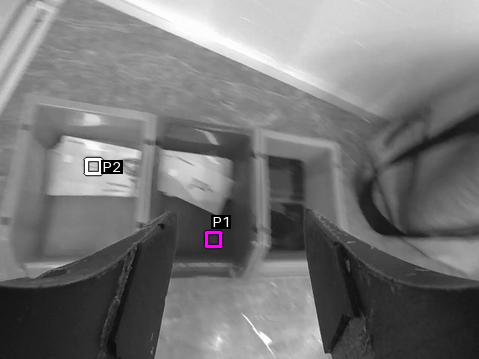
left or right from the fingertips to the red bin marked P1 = Left.
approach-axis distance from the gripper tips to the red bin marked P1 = 110 millimetres.
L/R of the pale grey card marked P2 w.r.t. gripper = Left.
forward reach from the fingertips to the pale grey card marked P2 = 154 millimetres.
